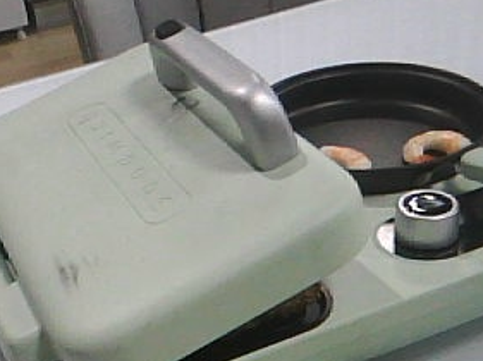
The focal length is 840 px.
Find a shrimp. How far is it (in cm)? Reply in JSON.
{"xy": [435, 145], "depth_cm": 55.0}
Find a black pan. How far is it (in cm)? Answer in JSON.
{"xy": [370, 107], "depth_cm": 62.0}
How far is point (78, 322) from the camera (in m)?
0.384
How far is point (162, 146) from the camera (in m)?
0.465
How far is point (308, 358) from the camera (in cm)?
42.3
